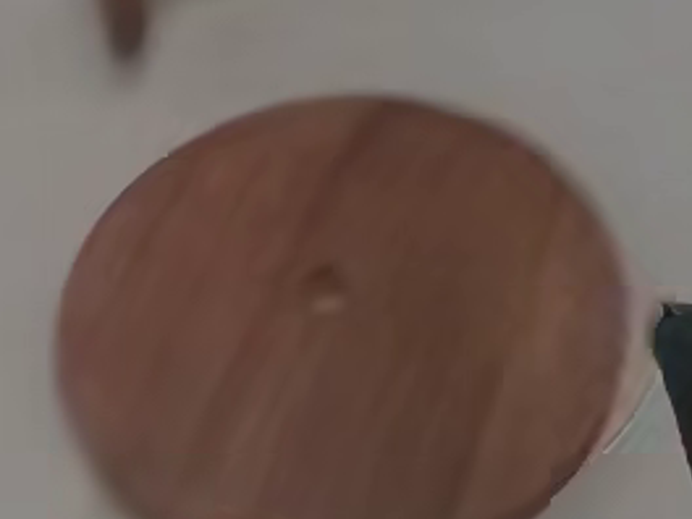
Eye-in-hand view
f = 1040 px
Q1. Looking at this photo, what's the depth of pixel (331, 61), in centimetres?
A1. 32.3

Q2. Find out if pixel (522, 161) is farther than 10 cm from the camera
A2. yes

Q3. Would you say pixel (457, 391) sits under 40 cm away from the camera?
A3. yes

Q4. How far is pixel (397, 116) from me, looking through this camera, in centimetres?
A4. 28.8

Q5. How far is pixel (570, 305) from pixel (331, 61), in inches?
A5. 4.7

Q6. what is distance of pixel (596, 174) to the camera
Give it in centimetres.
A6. 28.3

